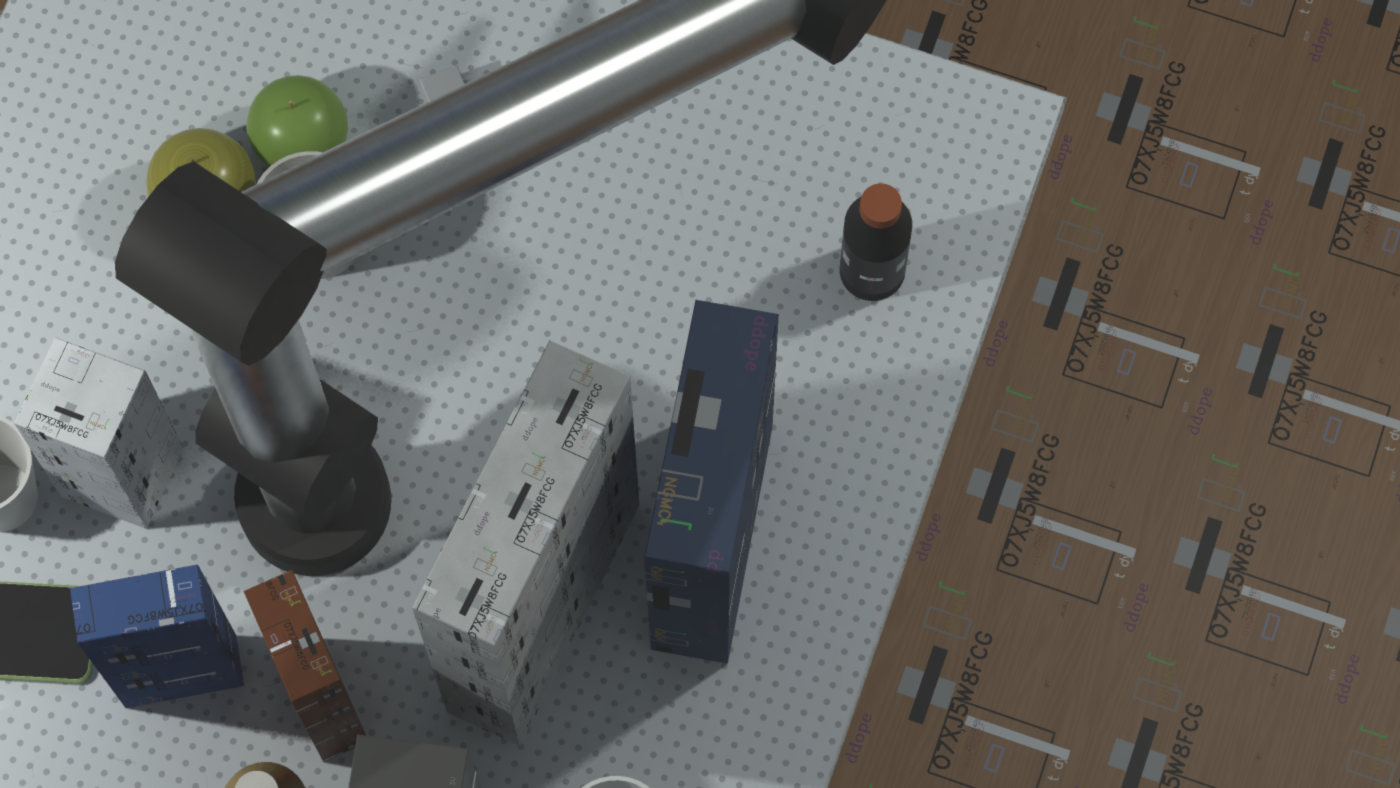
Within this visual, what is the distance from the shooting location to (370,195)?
2039mm

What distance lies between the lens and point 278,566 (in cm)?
247.7

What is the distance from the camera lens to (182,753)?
2.443 metres

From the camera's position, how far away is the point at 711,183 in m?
2.582

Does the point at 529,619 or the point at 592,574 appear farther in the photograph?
the point at 592,574

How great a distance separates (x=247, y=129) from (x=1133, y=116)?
1.164 meters

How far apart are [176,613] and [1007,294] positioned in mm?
1285

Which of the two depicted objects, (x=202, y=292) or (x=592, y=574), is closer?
(x=202, y=292)

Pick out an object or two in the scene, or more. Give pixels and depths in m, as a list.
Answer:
- box (157, 636): 2.291 m

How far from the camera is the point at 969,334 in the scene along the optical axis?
8.342ft

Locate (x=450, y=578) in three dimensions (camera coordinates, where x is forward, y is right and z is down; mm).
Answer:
(2173, -161, 119)

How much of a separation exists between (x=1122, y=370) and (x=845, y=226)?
91.9 cm

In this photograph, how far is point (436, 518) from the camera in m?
2.499

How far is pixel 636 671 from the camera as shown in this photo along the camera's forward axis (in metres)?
2.461

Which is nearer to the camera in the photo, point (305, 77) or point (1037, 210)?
point (305, 77)

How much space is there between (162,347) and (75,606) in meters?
0.321

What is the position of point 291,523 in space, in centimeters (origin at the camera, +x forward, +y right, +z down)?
(244.1, -29.6, 9.4)

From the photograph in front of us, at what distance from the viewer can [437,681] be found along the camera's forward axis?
7.736ft
